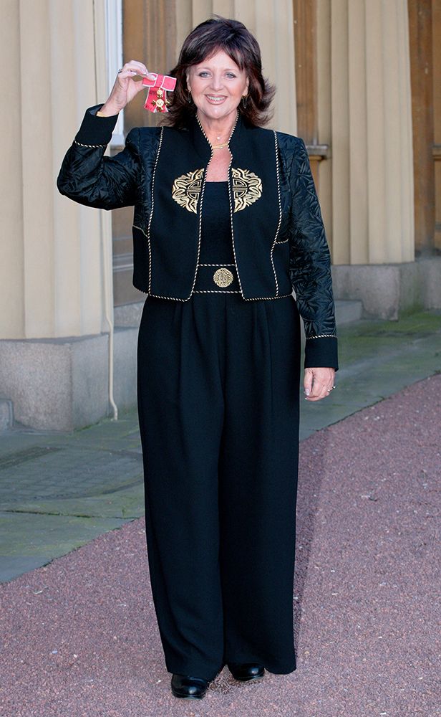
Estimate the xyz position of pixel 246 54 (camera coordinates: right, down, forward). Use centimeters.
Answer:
(7, -85, 362)

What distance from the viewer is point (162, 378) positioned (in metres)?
3.70

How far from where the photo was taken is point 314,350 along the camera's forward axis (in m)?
3.83

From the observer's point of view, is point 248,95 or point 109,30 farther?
point 109,30

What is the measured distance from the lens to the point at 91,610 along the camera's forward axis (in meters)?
4.50

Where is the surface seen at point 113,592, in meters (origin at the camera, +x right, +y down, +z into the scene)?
(-0.39, 0.85, 4.68)

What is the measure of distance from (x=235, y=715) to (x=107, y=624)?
0.87 metres

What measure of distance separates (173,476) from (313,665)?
773 millimetres

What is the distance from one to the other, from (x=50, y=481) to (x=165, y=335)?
3005 millimetres

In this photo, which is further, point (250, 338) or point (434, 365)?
point (434, 365)

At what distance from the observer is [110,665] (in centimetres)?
400

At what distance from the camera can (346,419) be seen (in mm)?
8086

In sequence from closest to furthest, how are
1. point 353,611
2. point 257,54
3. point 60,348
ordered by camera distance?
point 257,54, point 353,611, point 60,348

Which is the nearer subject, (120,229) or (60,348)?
(60,348)

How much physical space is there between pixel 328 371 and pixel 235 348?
32 centimetres

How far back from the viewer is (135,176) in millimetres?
3691

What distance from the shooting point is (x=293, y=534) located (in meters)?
3.88

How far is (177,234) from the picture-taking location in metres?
3.62

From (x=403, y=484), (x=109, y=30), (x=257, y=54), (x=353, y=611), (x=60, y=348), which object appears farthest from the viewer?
(x=109, y=30)

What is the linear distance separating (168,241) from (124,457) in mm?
3551

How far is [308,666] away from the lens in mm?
3955

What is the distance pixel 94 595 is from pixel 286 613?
3.48 ft

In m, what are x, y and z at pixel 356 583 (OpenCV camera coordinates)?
(0.50, 0.83, 4.78)
